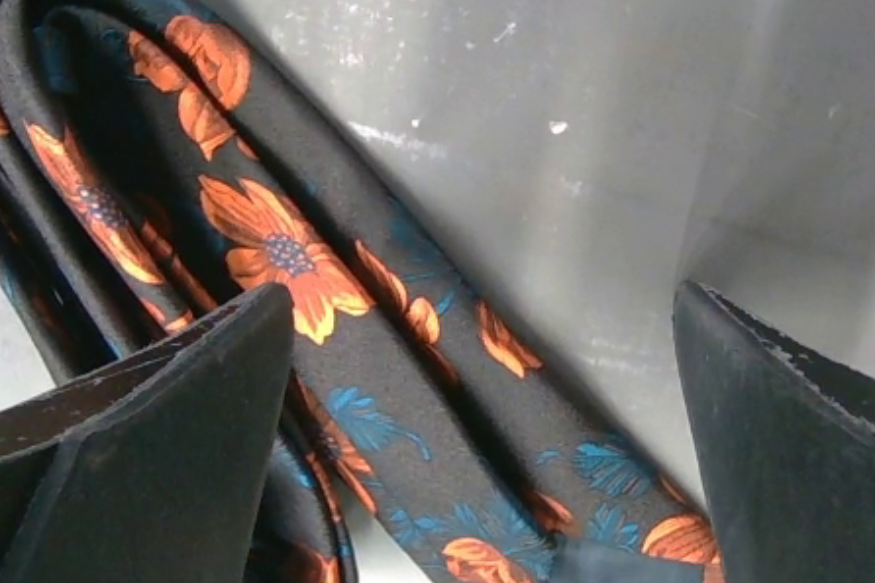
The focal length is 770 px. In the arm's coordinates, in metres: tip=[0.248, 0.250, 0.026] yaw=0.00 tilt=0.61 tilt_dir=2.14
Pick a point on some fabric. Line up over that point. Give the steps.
Fabric: pixel (138, 173)
Spot straight below the gripper: (508, 266)
Offset right in the image ≈ -0.083 m
Offset up in the image ≈ 0.014 m
Image right, in the arm's axes = (cos(yaw), sin(yaw)) = (cos(0.00), sin(0.00)) = (1.000, 0.000)
Image up, in the arm's axes = (-sin(yaw), cos(yaw)) = (0.000, 1.000)
Move = offset right × image right + offset up × image up = -0.083 × (1.000, 0.000) + 0.014 × (0.000, 1.000) = (-0.083, 0.014) m
New position = tip + move = (0.248, 0.250) + (-0.083, 0.014) = (0.165, 0.264) m
Distance to move = √((-0.083)² + 0.014²) = 0.084 m
Lined up before the move (within 0.02 m)? 0.084 ≥ 0.02, so no
